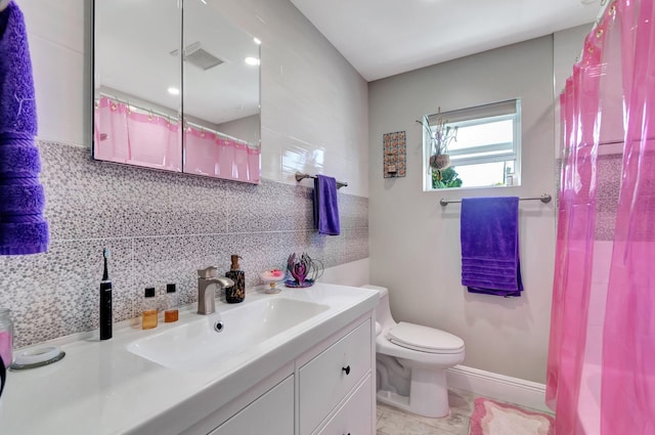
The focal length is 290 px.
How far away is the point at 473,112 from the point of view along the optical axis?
218cm

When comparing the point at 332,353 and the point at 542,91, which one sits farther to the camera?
the point at 542,91

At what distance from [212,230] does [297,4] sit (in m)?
1.41

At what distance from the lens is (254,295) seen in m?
1.28

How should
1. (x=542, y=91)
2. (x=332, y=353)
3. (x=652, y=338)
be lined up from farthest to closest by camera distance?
(x=542, y=91) → (x=332, y=353) → (x=652, y=338)

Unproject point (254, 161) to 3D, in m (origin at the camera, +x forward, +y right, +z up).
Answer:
(1.35, -0.34, 0.26)

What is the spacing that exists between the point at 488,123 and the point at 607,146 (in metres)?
1.13

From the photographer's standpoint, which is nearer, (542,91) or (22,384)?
(22,384)

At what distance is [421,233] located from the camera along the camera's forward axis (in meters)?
2.27

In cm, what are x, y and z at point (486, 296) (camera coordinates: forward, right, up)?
(205, 113, -56)

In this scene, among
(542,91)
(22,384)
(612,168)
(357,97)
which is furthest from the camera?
(357,97)

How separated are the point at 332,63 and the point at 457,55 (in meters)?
0.95

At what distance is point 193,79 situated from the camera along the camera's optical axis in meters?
1.12

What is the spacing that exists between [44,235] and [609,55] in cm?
172

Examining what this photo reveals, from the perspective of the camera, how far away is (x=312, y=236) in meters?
1.76

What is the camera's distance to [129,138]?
90 cm

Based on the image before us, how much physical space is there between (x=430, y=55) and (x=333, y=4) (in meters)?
0.87

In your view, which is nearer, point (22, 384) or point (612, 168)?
point (22, 384)

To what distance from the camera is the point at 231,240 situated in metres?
1.25

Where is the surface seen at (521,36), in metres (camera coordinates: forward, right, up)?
(1.91, 1.29, 1.20)

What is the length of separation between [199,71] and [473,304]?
220 centimetres

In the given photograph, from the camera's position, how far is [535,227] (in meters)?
1.91

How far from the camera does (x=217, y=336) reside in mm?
980
